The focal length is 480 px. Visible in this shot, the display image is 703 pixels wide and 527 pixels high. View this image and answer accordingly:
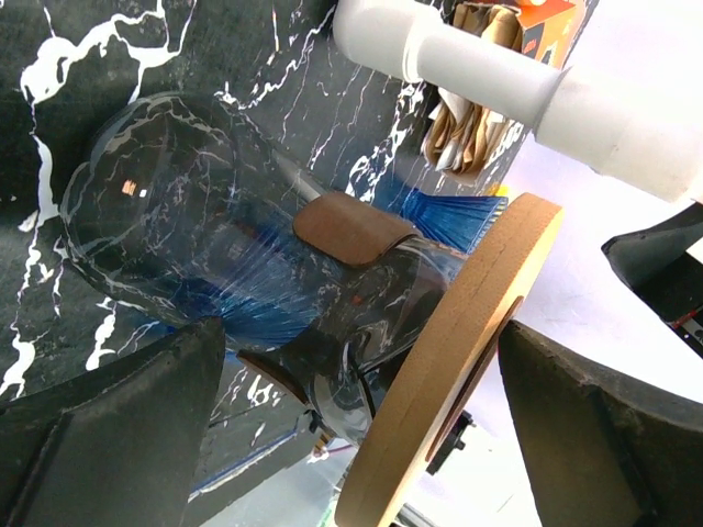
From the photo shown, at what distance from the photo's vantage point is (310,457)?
614mm

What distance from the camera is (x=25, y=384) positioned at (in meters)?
0.188

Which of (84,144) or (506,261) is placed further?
(84,144)

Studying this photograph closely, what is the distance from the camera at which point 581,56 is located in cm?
79.9

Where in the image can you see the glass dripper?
[174,187]

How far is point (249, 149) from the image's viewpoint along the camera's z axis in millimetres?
162

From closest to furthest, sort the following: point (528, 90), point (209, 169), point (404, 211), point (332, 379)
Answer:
point (332, 379)
point (209, 169)
point (528, 90)
point (404, 211)

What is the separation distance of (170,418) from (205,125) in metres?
0.098

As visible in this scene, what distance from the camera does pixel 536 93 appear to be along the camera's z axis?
18.7 centimetres

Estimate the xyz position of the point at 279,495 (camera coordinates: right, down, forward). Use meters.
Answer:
(-0.088, 0.287, 0.584)

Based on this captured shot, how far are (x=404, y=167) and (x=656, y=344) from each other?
59.0 centimetres

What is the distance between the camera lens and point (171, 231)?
0.486ft

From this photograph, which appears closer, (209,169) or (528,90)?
(209,169)

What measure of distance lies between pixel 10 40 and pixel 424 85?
28.2 cm

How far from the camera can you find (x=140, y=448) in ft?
0.308

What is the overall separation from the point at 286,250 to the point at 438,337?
0.058 meters

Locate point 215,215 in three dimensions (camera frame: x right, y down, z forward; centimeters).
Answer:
(-4.2, -1.5, 14.8)

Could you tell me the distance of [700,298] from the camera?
346mm
